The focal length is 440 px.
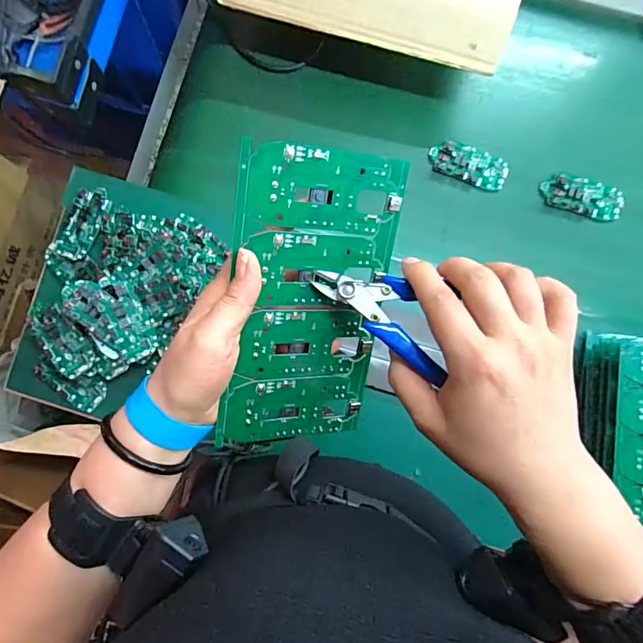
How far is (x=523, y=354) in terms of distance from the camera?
0.234m

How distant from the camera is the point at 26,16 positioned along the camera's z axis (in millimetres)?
534

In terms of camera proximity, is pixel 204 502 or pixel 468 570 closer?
pixel 468 570

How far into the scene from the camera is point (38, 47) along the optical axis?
535mm

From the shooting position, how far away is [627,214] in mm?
596

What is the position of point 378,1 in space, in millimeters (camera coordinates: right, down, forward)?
(61, -372, 527)

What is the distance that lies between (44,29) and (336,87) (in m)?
0.390

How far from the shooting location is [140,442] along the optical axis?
25.6 centimetres

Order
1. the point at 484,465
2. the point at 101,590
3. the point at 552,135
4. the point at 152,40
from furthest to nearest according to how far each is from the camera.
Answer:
1. the point at 152,40
2. the point at 552,135
3. the point at 101,590
4. the point at 484,465

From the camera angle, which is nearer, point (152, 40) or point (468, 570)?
point (468, 570)

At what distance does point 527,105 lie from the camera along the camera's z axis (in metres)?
0.603

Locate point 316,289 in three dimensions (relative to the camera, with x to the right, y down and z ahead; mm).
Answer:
(-5, -20, 281)

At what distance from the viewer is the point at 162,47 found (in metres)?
0.771

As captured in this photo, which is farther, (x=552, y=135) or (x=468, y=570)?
(x=552, y=135)

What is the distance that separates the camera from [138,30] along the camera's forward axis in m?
0.721

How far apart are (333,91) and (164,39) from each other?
0.385m

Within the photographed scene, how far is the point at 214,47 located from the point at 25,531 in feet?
1.975

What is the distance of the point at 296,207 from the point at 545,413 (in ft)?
0.569

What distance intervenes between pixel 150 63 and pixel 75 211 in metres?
0.396

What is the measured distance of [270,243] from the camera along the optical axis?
257 mm

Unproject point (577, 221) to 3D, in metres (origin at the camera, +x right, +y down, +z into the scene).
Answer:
(0.321, -0.128, 0.607)

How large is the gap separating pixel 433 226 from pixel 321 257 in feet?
1.178

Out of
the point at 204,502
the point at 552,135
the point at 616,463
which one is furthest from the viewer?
the point at 552,135
